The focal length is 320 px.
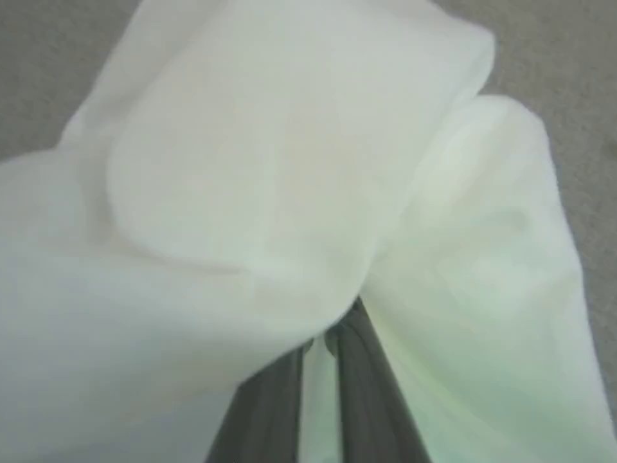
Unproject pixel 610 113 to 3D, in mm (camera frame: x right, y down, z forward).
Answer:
(111, -43, 112)

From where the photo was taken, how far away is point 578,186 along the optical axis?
10.8 centimetres

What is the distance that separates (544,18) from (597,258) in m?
0.090

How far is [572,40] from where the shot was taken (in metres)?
0.115

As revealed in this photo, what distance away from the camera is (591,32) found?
0.116 metres

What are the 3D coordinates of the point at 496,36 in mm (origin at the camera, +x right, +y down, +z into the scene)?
(69, -72, 114)

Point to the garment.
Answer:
(253, 193)

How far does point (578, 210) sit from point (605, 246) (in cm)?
1.5

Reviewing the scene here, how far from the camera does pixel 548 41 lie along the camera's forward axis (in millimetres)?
114

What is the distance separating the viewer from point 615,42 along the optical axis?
0.382 ft

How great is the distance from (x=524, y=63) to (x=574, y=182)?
0.152 ft

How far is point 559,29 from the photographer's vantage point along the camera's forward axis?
11.5 centimetres

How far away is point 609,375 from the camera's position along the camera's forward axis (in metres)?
0.106

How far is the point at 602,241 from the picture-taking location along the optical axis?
0.107 m
